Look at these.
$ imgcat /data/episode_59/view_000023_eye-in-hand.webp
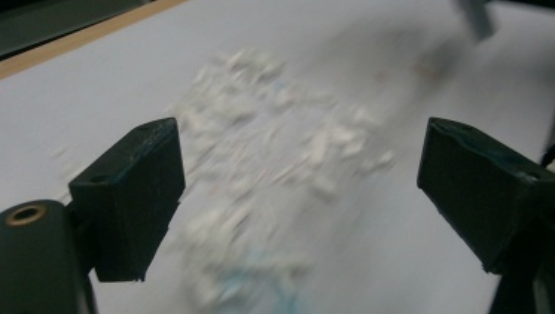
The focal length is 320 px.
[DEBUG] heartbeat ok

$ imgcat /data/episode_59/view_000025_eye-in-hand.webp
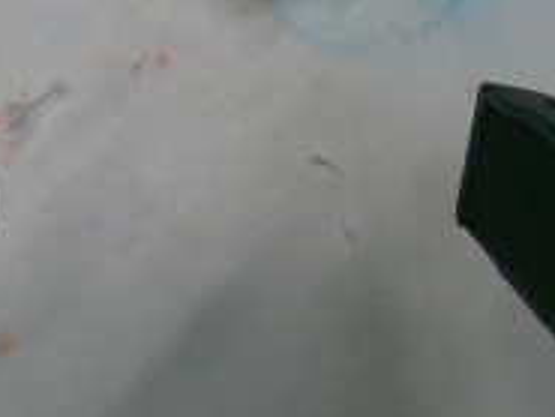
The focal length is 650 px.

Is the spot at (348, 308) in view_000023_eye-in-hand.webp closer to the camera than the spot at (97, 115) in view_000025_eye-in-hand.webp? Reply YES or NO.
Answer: NO.
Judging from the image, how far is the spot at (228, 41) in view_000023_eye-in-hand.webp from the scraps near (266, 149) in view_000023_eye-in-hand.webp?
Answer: About 20.3 cm.
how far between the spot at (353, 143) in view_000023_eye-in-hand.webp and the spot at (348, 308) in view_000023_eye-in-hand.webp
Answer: About 13.0 cm.
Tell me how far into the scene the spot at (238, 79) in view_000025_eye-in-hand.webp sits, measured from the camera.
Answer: About 14.8 cm.
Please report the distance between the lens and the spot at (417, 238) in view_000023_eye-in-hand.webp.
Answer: About 20.1 cm.
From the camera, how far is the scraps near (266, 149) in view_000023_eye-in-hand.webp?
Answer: About 26.2 cm.
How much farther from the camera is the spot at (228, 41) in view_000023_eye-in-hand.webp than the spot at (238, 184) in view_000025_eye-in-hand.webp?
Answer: 26.5 cm.
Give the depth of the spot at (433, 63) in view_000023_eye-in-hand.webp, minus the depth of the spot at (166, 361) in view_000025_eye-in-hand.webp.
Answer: 22.0 cm.
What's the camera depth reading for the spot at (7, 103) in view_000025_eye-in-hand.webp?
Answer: About 15.4 cm.
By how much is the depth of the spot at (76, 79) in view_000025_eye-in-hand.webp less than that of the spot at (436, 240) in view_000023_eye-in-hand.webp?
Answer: 4.5 cm.
